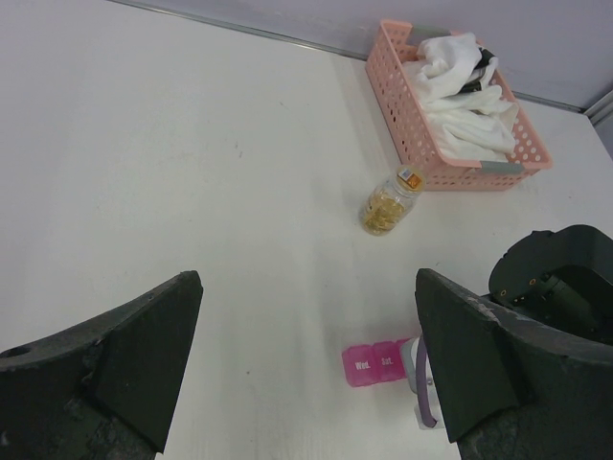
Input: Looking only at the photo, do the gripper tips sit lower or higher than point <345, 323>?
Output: Higher.
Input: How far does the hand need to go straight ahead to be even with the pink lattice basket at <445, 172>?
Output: 0.300 m.
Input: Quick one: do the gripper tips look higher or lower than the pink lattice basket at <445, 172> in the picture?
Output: Lower.
